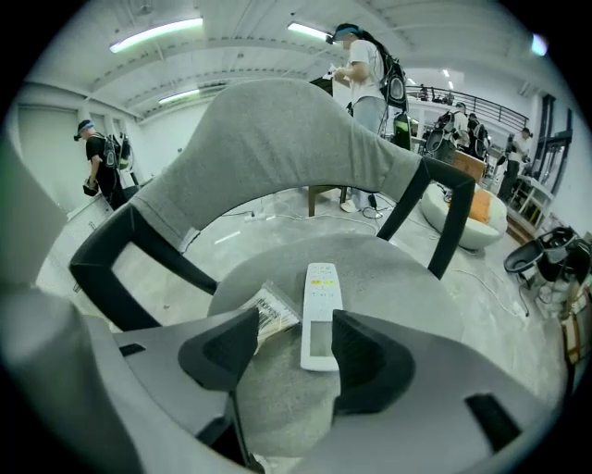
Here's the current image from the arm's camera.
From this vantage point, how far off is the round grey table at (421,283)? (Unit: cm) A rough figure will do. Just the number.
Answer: 21
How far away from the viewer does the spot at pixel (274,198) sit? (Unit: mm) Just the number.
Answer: 1597
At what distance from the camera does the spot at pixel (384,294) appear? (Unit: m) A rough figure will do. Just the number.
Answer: 0.20
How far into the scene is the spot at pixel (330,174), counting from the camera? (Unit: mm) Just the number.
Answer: 319
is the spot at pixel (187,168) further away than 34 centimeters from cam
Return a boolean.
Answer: False
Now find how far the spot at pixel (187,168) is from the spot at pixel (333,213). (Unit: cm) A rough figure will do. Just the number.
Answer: 120
